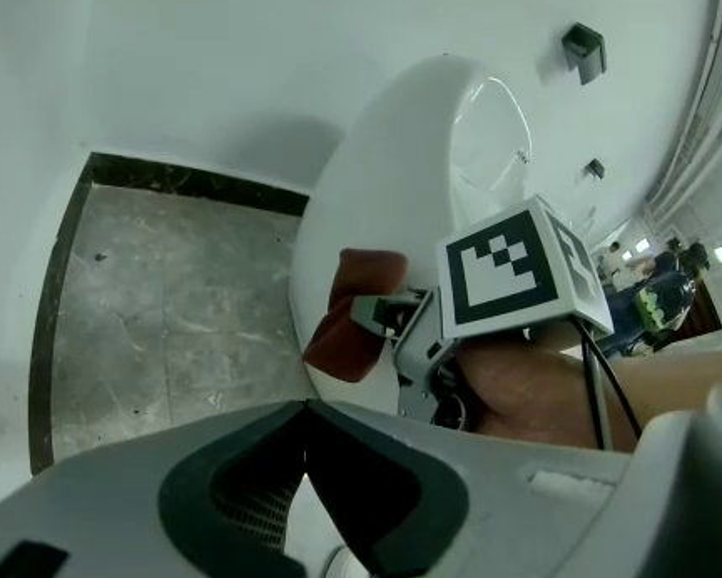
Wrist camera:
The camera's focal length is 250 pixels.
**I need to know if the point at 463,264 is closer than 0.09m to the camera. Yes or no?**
no

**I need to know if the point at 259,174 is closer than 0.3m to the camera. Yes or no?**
no

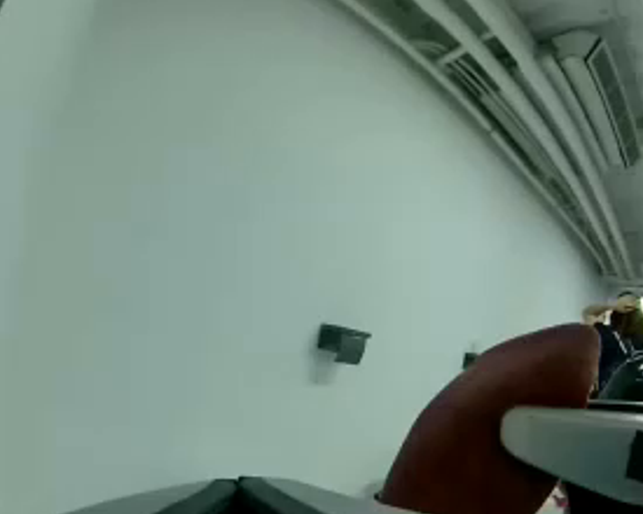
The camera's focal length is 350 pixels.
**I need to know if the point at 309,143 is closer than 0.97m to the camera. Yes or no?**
no

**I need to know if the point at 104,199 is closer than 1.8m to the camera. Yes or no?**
yes

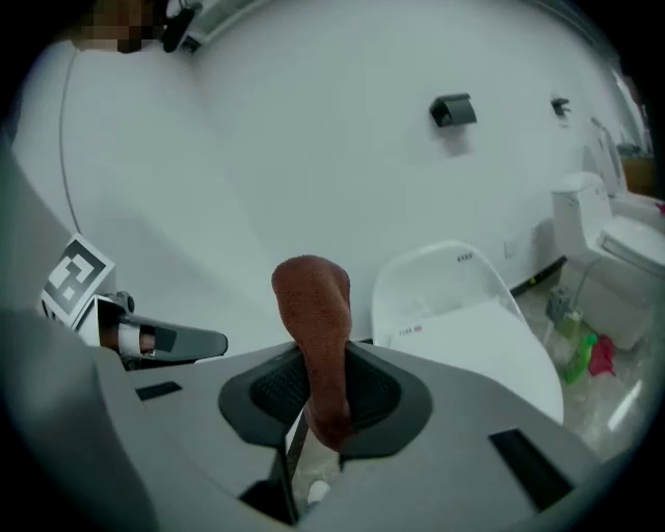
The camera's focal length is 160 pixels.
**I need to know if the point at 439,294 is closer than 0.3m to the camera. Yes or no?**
no

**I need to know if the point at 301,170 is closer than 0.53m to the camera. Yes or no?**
no

